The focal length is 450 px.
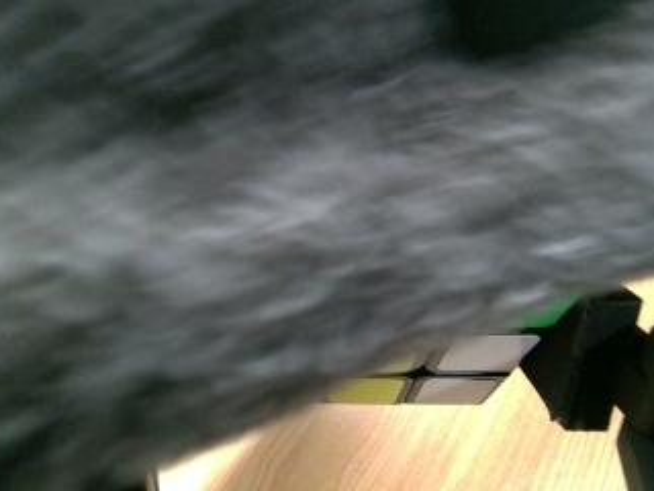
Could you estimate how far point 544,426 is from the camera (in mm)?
185

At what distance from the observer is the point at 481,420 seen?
0.615 feet

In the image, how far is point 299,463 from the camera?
17.8 cm

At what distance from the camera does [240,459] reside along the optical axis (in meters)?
0.18

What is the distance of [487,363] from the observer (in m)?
0.11

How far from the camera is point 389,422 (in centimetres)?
18.8

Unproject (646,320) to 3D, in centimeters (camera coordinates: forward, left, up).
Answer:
(21.6, -15.5, -3.6)

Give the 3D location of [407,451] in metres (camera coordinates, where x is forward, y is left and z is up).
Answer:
(0.180, -0.033, -0.083)

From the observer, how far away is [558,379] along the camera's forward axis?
3.76 inches

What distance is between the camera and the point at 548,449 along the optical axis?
0.589 feet

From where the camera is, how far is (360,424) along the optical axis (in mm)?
187
